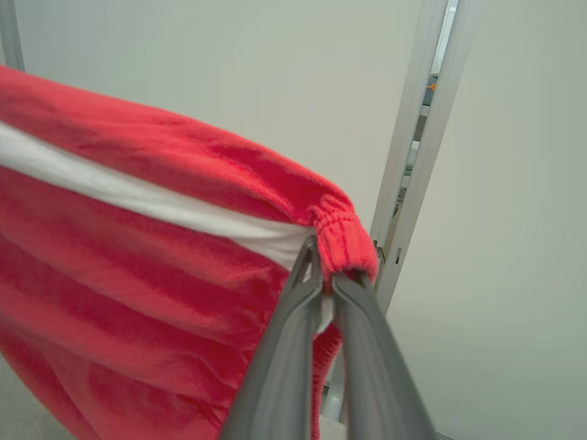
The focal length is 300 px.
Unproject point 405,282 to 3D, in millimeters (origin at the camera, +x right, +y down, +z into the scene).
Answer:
(198, 110, 517)

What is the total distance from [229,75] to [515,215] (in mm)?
505

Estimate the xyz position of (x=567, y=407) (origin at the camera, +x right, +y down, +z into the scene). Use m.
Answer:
(0.479, 0.331, 0.473)

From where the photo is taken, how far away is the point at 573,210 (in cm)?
38.2

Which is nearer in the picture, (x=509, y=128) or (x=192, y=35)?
(x=509, y=128)

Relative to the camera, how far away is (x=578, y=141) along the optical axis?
1.169ft

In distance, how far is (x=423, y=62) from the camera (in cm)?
40.3

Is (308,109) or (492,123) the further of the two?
(308,109)

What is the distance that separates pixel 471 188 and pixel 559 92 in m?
0.16

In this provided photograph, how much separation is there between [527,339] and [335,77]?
527 millimetres

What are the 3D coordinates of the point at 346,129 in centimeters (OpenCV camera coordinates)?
(8.6, -14.4, 47.7)

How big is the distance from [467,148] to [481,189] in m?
0.06

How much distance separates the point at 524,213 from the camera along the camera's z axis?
1.340 feet

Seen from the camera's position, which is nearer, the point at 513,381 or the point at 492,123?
the point at 492,123

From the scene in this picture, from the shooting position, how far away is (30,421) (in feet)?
1.15

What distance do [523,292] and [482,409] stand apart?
26.3 centimetres

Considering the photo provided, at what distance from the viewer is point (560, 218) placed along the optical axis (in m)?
0.39

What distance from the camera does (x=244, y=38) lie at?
48.6 centimetres

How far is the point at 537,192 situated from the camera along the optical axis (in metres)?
0.39

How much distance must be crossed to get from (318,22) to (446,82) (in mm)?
206

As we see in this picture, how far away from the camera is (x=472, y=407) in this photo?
541 millimetres
